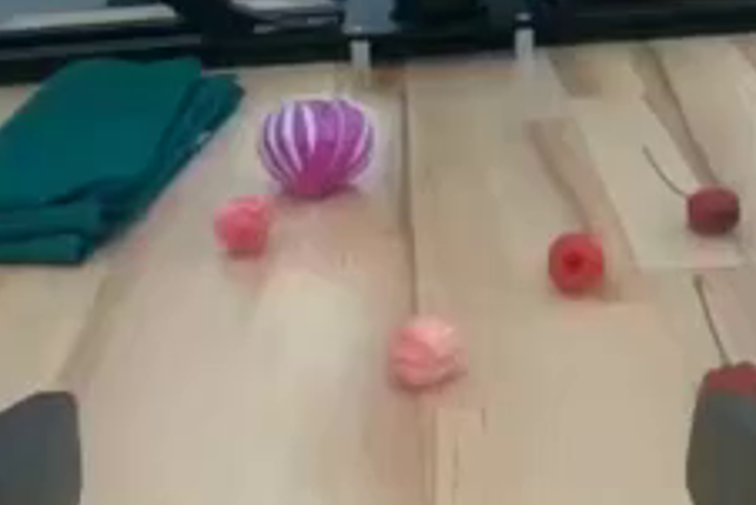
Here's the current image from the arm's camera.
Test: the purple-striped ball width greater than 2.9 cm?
yep

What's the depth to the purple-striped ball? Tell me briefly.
Somewhere near 51.9 cm.

